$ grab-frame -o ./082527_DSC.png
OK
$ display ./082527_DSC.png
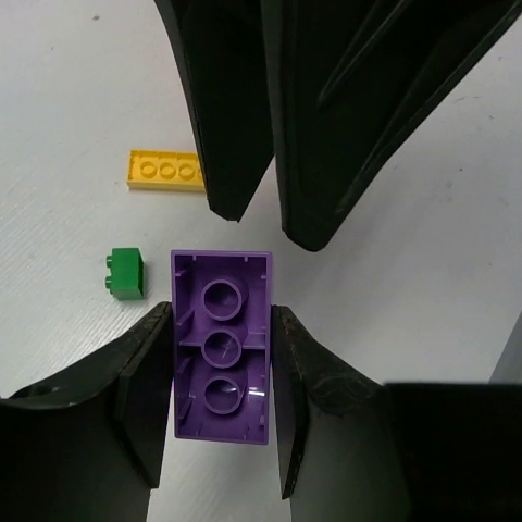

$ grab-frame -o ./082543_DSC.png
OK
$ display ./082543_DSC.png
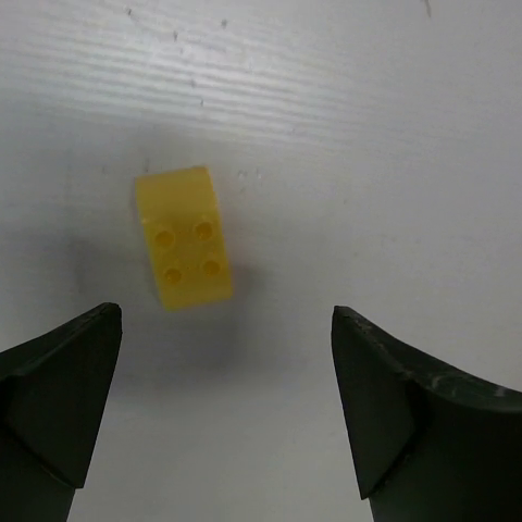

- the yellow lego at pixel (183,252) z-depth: 17.8 cm
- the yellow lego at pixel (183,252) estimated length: 5.9 cm
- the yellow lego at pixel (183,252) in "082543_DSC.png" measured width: 3.1 cm
